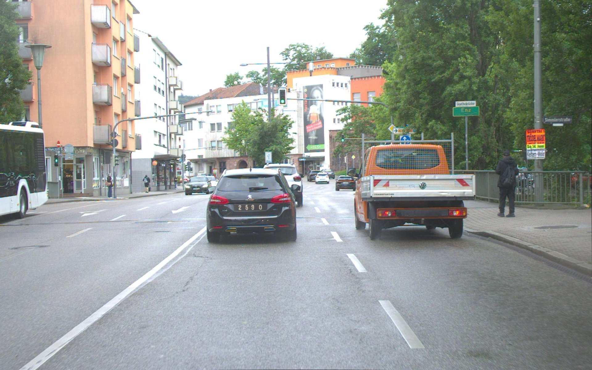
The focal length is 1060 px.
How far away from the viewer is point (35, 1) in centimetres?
7313

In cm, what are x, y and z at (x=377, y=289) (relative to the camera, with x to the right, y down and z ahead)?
(101, 130, 1274)

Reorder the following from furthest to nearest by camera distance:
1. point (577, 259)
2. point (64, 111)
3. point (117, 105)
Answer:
point (117, 105) > point (64, 111) > point (577, 259)

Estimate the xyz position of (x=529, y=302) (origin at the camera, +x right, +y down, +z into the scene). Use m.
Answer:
(2.57, 1.32, 11.53)

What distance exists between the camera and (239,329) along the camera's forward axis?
9.85 metres

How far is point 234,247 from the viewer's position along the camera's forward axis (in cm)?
1930

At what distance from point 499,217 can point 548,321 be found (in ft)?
52.2

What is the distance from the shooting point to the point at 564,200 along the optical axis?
95.1 ft

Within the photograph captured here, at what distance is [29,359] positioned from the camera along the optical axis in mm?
8278

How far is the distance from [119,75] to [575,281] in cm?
6836

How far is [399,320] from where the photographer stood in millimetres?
10260

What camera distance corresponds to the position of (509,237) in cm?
1987

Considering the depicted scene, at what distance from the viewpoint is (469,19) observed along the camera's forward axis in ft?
195

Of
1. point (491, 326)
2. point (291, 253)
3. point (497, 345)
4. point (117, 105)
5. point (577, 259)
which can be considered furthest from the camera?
point (117, 105)

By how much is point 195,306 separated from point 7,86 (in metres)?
54.6

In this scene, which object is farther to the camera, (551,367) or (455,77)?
(455,77)

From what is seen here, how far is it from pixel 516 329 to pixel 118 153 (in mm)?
70854

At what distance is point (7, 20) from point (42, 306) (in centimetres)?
5381

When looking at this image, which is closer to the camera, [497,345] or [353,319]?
[497,345]

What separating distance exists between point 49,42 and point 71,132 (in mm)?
11813

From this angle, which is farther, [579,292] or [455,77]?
[455,77]

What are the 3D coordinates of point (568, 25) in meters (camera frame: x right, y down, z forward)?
(8.84, -4.98, 34.09)

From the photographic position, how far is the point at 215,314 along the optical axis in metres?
10.9
